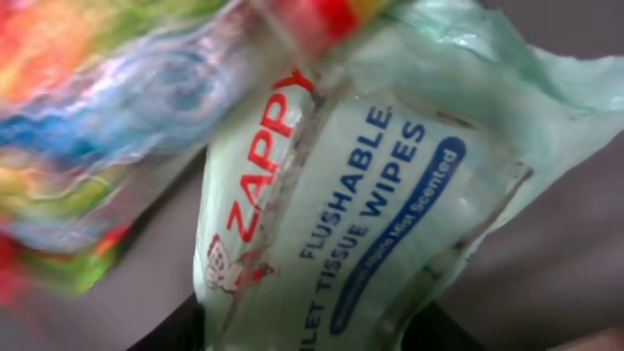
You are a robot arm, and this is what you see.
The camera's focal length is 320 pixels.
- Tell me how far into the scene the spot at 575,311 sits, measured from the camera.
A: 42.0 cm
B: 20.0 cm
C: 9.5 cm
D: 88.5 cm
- C
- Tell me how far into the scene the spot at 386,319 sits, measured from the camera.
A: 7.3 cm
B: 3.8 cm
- A
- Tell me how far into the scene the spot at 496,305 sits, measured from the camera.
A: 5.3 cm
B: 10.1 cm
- B
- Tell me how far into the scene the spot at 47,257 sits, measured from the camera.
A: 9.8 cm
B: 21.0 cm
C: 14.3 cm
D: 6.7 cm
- A
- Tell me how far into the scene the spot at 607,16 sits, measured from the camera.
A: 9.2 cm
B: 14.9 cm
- A
